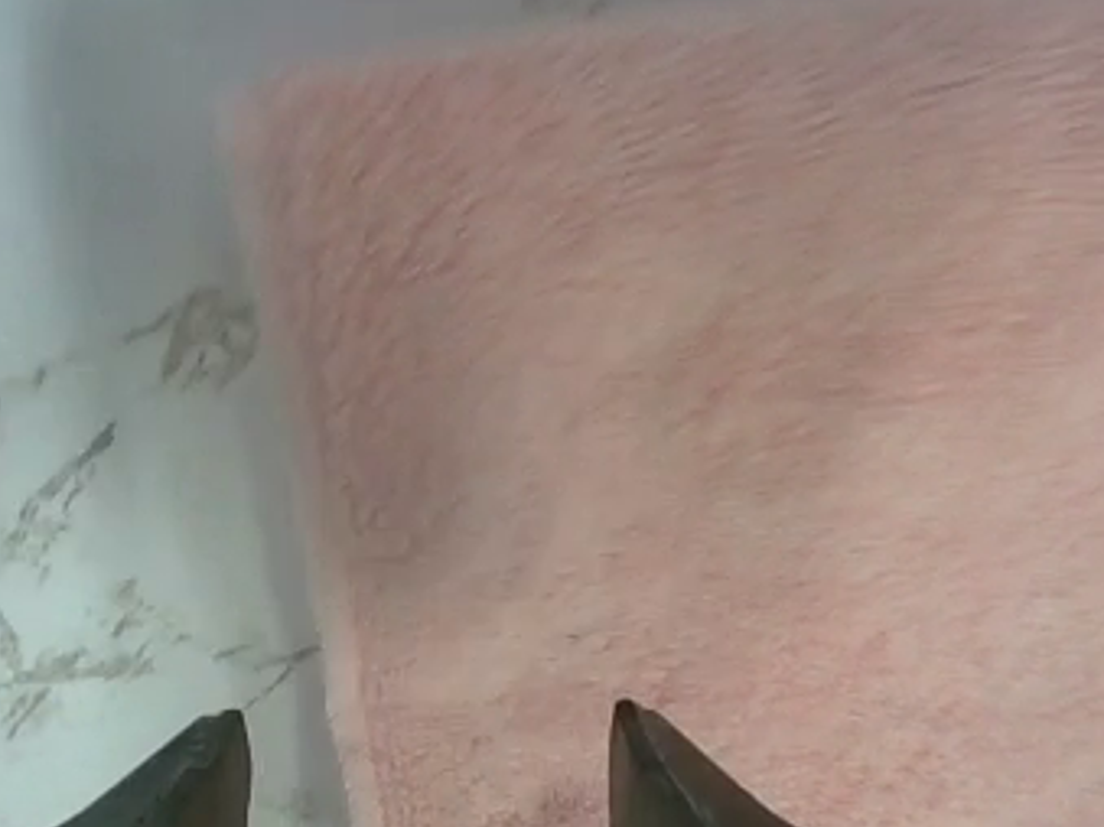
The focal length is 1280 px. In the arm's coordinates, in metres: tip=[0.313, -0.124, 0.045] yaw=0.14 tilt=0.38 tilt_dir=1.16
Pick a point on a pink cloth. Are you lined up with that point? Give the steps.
Pink cloth: at (920, 382)
Spot straight below the gripper: (362, 558)
Offset right in the picture ≈ 0.082 m
Offset up in the picture ≈ 0.022 m
Picture right, in the arm's axes = (cos(yaw), sin(yaw)) = (cos(0.14), sin(0.14)) = (0.990, 0.140)
Picture up, in the arm's axes = (-sin(yaw), cos(yaw)) = (-0.140, 0.990)
Move = offset right × picture right + offset up × picture up = 0.082 × (0.990, 0.140) + 0.022 × (-0.140, 0.990) = (0.078, 0.033) m
Target = tip + move = (0.313, -0.124) + (0.078, 0.033) = (0.391, -0.091) m
Distance to move = √(0.078² + 0.033²) = 0.085 m
Lined up (within 0.02 m)? 0.085 ≥ 0.02, so no
